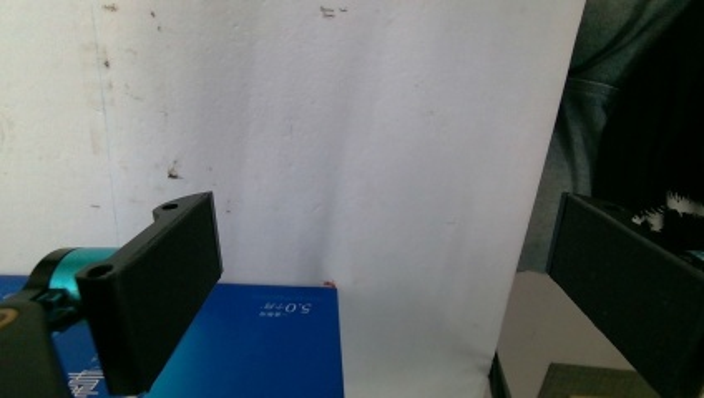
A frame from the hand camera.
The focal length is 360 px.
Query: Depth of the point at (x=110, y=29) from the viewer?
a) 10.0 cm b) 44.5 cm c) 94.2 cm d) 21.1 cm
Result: d
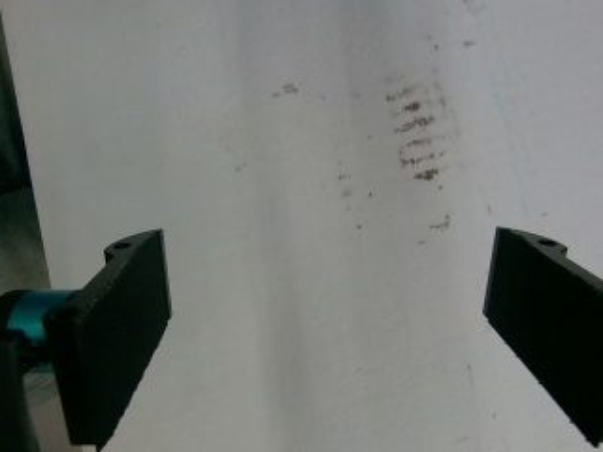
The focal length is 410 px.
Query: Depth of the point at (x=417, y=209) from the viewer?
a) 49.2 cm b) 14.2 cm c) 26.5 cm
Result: c
